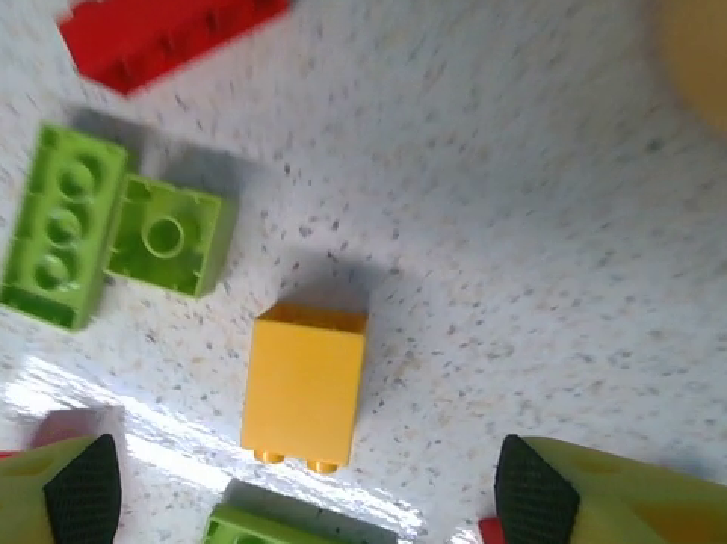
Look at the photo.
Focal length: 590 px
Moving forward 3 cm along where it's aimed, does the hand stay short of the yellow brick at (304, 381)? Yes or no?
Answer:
yes
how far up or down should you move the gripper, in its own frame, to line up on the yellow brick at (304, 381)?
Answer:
3.5 cm down
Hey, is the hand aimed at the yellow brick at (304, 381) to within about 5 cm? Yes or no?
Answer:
yes
